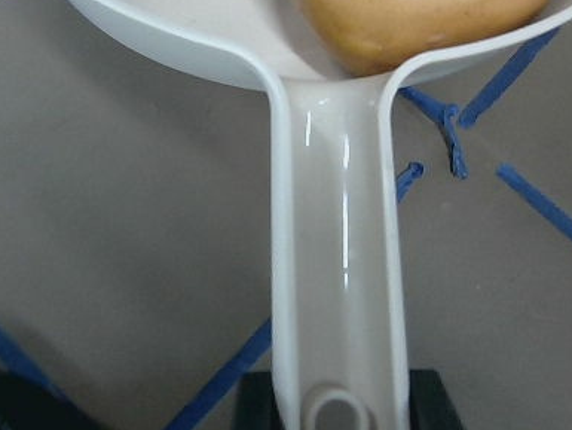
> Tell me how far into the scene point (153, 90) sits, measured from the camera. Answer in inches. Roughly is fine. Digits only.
14
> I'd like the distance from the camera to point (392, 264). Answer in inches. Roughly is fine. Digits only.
6
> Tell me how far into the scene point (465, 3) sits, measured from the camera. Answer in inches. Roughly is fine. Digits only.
8
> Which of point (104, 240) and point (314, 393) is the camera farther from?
point (104, 240)
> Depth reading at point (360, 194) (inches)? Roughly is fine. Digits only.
7
